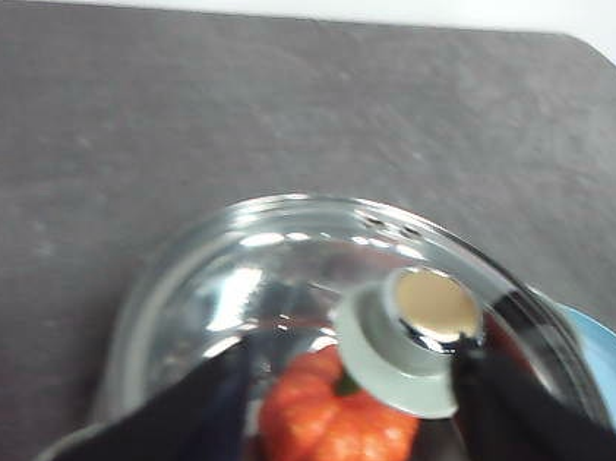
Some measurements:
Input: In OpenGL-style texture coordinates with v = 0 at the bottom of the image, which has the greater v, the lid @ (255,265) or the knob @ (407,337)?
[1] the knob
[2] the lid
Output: [2]
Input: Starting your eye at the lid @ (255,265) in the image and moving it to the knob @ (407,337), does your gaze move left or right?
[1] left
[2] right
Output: [2]
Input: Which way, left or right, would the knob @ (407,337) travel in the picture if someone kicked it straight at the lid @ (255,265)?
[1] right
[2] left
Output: [2]
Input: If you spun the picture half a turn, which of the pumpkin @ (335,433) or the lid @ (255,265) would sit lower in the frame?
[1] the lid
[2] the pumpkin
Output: [1]
